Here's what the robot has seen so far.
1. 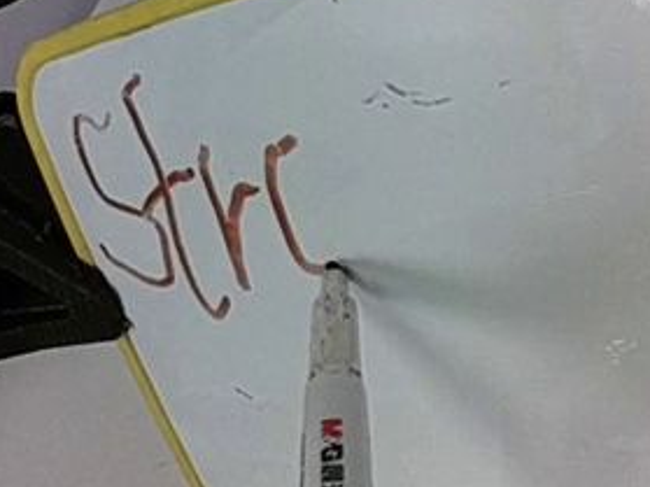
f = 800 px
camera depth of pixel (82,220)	7.9 inches.
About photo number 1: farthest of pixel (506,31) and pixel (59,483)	Pixel (59,483).
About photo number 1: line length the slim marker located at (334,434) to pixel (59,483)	13.6 inches.
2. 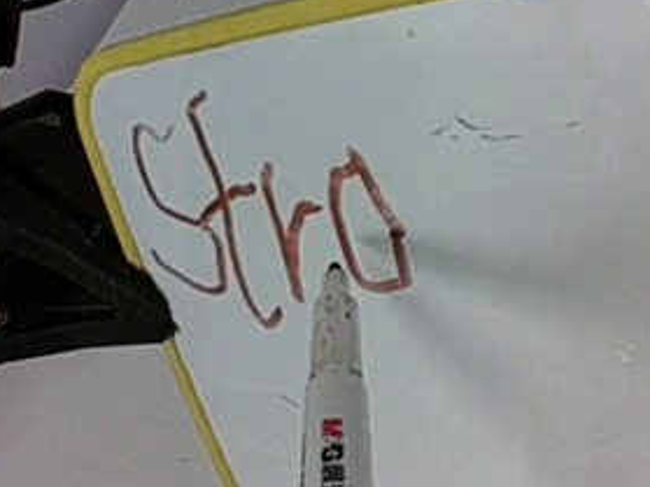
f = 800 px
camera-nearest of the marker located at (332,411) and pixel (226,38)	The marker located at (332,411).
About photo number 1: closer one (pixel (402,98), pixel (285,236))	Pixel (402,98).
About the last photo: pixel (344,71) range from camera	5.5 inches.
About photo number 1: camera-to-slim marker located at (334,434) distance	4.4 inches.
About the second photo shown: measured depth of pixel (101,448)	16.4 inches.
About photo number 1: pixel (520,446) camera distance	5.9 inches.
